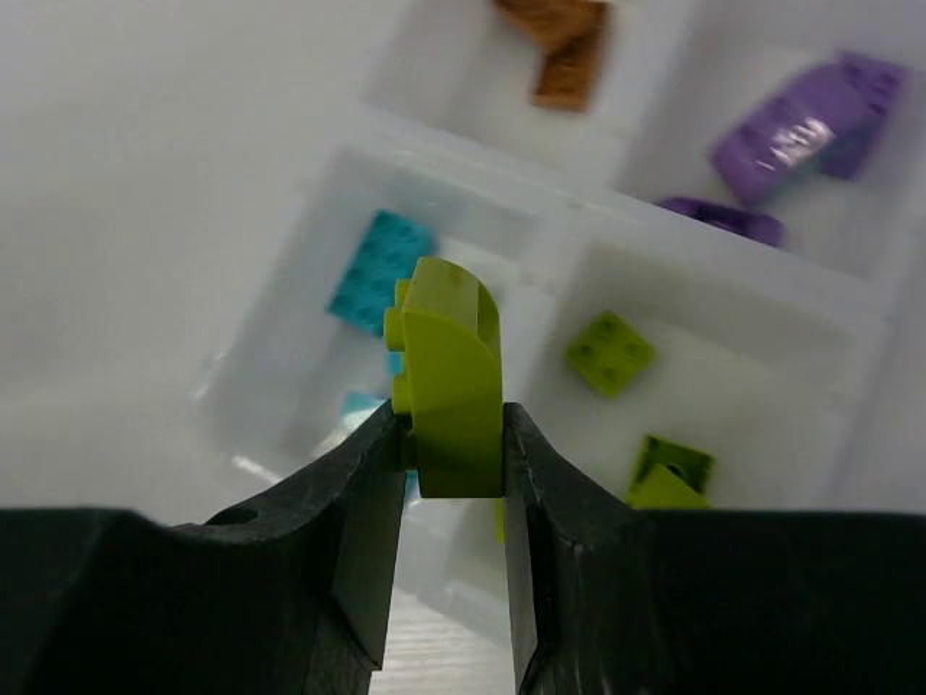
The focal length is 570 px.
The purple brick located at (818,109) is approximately 3.7 cm in width.
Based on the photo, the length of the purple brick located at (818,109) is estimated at 6.8 cm.
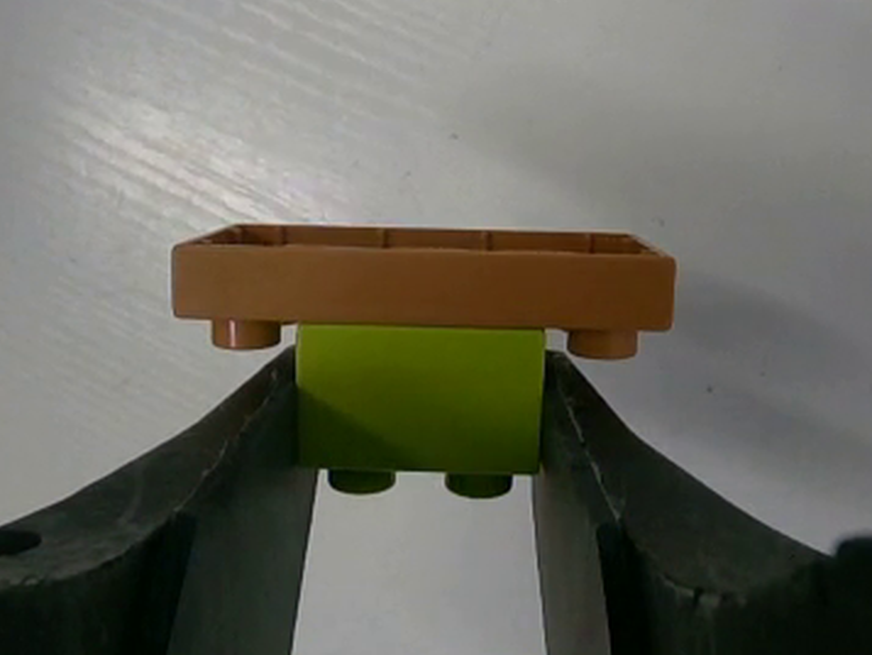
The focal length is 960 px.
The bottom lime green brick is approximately 1.8 cm in width.
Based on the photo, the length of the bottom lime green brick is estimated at 2.9 cm.
